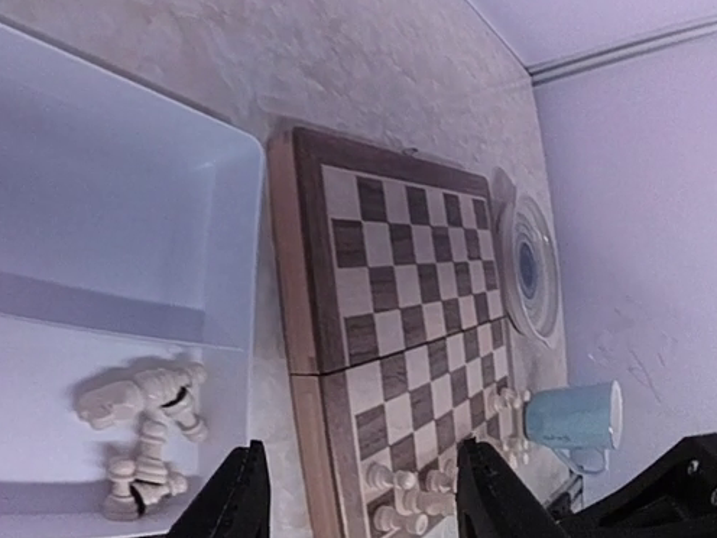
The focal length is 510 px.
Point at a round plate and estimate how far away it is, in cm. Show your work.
Position in the image: (529, 256)
Edge pixels: (523, 195), (536, 337)
Size in pixels = sqrt((536 - 523)**2 + (337 - 195)**2) = 143 px
Physical size ~ 18.5 cm
Distance = focal length * physical size / size in pixels = 510 * 18.5 / 143 = 66.0 cm
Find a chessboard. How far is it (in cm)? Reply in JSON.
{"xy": [391, 287], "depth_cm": 34.2}
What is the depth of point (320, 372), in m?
0.273
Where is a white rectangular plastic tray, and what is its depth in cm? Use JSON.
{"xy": [70, 203], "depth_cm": 19.8}
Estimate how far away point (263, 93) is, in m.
0.313
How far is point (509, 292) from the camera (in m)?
0.548
